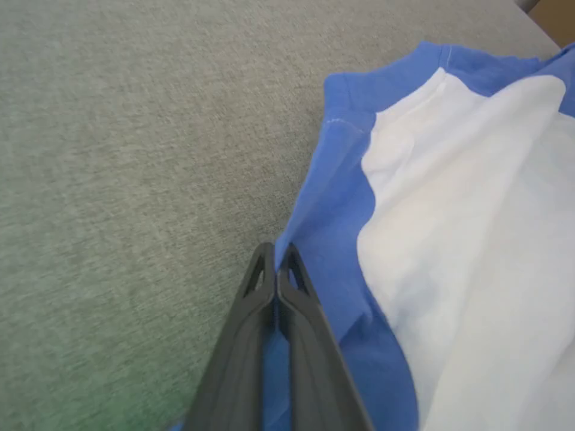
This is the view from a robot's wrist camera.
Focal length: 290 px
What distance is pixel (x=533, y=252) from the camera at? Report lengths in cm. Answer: Roughly 14.9 centimetres
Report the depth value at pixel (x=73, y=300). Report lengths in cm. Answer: Roughly 9.5 centimetres
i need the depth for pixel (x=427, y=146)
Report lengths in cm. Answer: Roughly 16.1 centimetres
